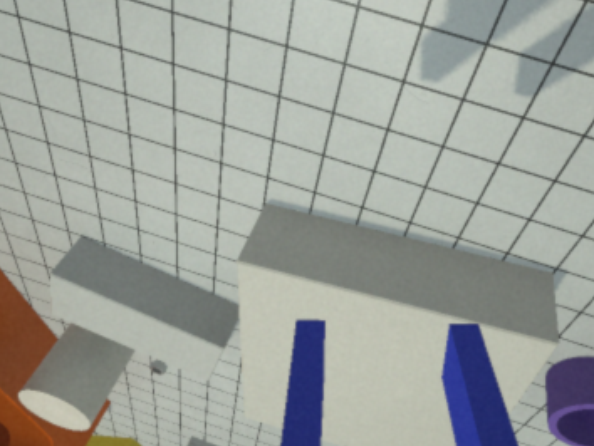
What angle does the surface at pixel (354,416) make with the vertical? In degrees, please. About 90°
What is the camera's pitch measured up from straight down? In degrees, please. About 48°
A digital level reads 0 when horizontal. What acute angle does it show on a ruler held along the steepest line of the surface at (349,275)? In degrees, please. About 90°
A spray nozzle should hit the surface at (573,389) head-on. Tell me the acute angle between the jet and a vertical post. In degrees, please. About 89°
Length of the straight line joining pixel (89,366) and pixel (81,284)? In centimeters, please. About 7.0 cm
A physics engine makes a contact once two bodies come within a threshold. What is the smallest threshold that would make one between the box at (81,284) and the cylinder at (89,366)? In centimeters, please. About 2.5 cm
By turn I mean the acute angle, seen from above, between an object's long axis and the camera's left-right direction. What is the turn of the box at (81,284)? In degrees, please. About 18°
